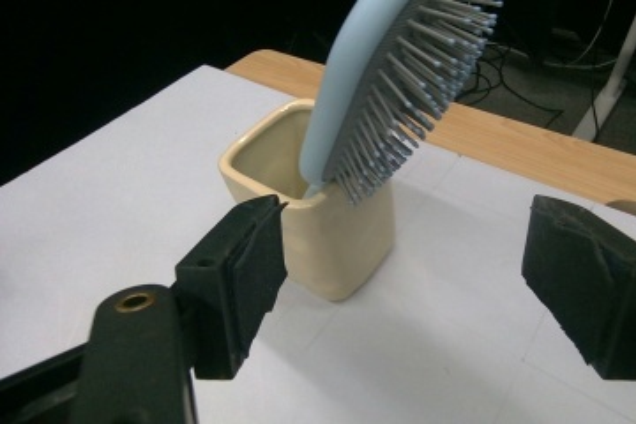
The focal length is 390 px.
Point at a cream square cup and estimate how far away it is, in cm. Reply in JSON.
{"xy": [340, 234], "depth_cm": 21.8}
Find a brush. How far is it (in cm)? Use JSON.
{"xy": [408, 43], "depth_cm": 12.4}
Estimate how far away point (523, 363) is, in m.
0.234
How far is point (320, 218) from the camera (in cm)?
20.2
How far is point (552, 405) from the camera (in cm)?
21.8
